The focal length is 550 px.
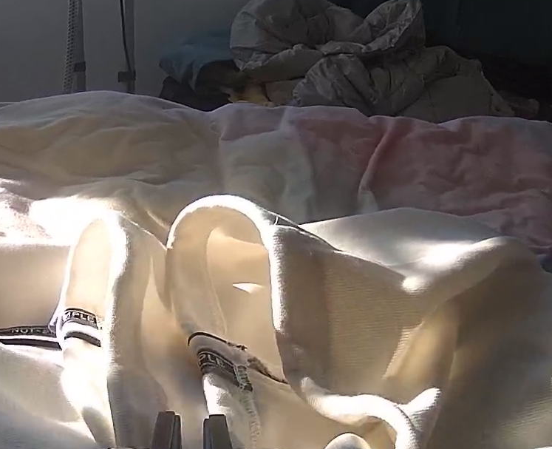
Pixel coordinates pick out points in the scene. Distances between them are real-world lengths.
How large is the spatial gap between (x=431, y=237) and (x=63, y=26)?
153.3cm

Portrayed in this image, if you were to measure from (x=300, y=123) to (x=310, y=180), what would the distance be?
0.122 meters

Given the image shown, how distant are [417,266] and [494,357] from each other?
6.2 centimetres

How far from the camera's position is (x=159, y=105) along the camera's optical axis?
0.591m

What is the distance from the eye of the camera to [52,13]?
59.19 inches

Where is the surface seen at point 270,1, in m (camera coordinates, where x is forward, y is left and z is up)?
(1.358, -0.001, 0.581)

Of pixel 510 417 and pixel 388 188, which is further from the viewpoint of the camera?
pixel 388 188

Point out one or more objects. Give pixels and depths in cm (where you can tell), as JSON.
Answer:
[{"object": "cream garment", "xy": [345, 333], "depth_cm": 22.6}, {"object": "black trim band", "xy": [79, 328]}]

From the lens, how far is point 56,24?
4.981 ft

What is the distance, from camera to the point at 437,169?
601 millimetres

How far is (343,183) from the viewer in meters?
0.522

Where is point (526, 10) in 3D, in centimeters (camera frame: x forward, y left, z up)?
(173.4, -91.4, 77.6)

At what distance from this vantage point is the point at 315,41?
1395mm

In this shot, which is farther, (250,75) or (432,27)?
(432,27)

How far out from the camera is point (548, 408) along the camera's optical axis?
0.234 metres

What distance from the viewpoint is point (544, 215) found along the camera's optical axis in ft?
1.830

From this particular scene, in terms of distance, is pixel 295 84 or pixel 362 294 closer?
pixel 362 294

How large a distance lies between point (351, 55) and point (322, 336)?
3.732ft
